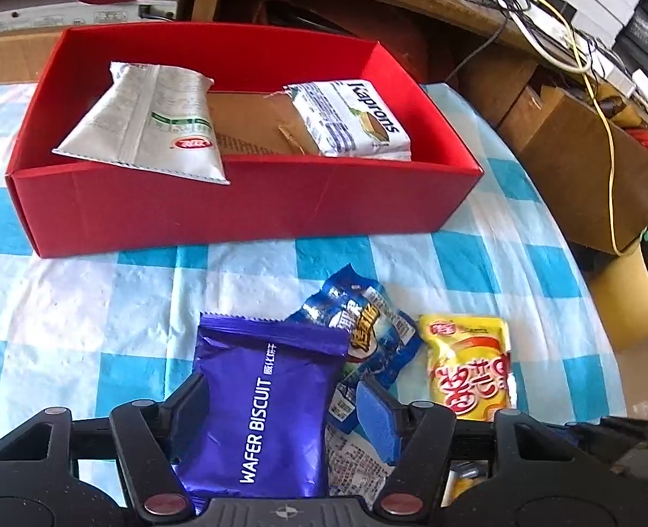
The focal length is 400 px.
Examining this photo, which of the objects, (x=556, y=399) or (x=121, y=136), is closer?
(x=121, y=136)

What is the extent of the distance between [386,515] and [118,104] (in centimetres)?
18.9

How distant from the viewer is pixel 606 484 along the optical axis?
0.181ft

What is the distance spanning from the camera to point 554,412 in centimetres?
25.3

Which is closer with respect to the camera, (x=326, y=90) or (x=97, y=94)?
(x=326, y=90)

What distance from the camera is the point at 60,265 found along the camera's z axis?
0.642ft

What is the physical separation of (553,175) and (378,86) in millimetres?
314

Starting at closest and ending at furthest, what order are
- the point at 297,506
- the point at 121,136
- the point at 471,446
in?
the point at 297,506, the point at 471,446, the point at 121,136

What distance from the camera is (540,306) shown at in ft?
1.00

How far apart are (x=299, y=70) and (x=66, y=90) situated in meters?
0.20

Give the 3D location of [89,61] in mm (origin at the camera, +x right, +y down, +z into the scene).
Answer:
(-186, -171, 258)

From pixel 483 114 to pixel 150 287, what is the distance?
53.8cm

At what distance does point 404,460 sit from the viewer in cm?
7.3

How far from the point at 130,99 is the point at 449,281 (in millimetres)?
238

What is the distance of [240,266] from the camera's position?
0.776 feet

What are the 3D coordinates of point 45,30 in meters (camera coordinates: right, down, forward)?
(-0.242, -0.220, 0.252)

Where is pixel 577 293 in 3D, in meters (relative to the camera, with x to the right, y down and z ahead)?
(0.242, 0.023, 0.326)

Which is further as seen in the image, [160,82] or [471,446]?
[160,82]

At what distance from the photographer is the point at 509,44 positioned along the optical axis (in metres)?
0.39

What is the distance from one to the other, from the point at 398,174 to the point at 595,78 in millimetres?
439

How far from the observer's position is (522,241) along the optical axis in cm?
34.1

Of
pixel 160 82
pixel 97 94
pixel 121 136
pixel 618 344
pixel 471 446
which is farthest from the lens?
pixel 618 344

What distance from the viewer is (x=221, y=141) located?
11.50 inches
